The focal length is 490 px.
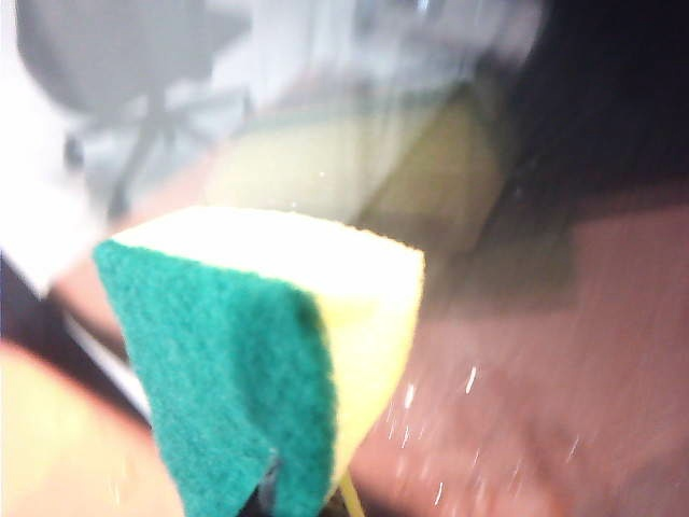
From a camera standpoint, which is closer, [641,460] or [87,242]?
[641,460]

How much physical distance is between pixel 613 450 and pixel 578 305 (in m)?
0.126

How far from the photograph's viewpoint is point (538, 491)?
0.339 metres

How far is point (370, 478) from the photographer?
0.347 m

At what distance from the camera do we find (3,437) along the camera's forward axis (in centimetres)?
37.4

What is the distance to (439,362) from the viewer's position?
0.403 m

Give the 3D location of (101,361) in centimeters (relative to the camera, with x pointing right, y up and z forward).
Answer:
(-21.0, -8.8, 41.6)

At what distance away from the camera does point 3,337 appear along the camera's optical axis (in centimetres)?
43.5

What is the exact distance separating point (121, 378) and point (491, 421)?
299 millimetres

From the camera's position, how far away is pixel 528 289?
0.448 m

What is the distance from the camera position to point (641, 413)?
0.371m

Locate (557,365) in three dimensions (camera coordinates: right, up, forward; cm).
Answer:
(16.7, -8.8, 39.8)

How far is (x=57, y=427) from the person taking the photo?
379 mm

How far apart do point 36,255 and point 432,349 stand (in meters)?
0.400

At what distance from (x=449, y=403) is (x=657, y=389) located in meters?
0.162

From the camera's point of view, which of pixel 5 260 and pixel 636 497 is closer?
pixel 636 497

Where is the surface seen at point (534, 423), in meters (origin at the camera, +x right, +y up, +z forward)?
(0.138, -0.125, 0.369)

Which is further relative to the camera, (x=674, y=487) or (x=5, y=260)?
(x=5, y=260)

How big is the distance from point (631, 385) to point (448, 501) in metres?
0.173

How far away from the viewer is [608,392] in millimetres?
382

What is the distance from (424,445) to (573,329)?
0.166 meters
